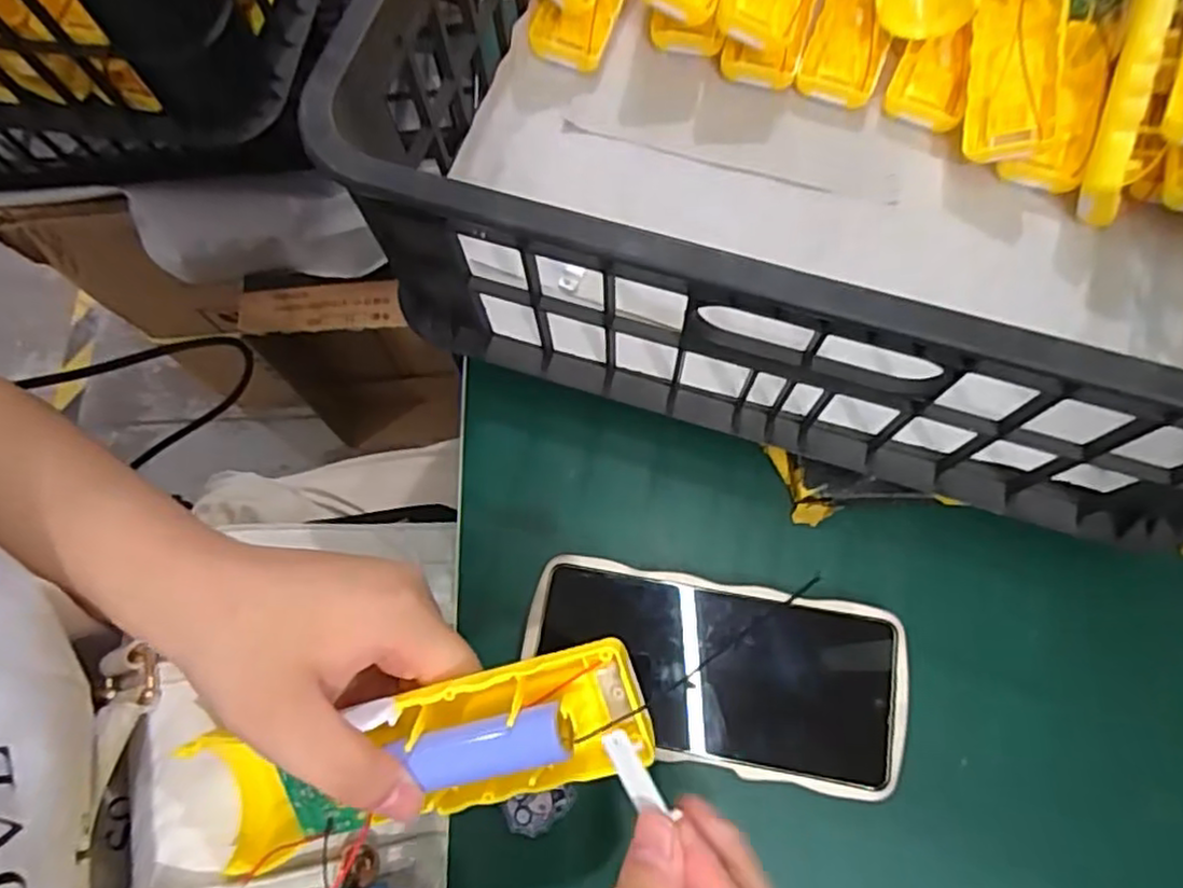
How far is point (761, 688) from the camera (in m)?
0.33
